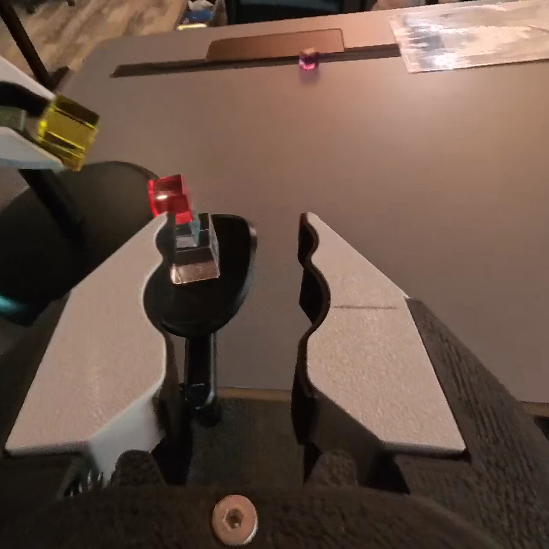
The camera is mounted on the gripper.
1. Relative to the camera, is point x=343, y=441 nearer than point x=26, y=150? Yes or no?
yes
2. Tell me the distance between point x=131, y=423 and point x=248, y=422. In centimetres, please. No need to be exact.
114
3. Taking point x=131, y=423 as the closer one, how much farther is point x=248, y=422? In centimetres, please. No need to be exact.
107
